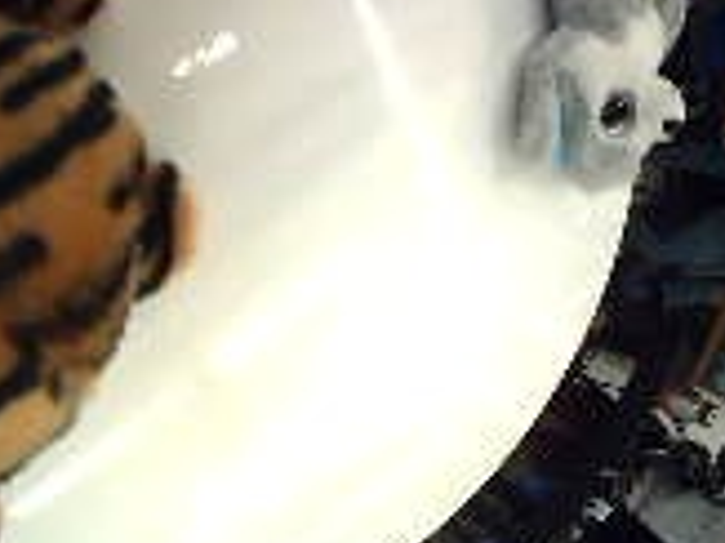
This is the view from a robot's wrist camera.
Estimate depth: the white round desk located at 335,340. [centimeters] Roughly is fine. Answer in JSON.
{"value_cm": 13}
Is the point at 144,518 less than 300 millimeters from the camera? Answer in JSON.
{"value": true}
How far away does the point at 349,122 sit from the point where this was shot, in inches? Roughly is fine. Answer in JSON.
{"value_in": 4}
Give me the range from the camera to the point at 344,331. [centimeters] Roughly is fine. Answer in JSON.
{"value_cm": 13}
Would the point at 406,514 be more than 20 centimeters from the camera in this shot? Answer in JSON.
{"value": true}
